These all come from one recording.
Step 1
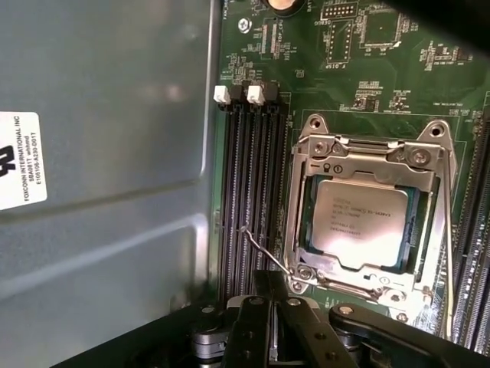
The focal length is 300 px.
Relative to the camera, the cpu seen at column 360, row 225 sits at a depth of 14.9 cm.
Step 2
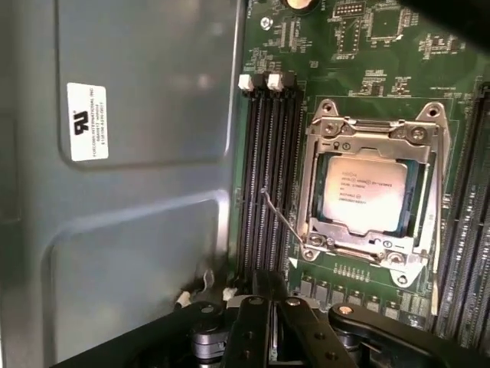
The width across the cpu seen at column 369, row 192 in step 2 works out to 4.3 cm.
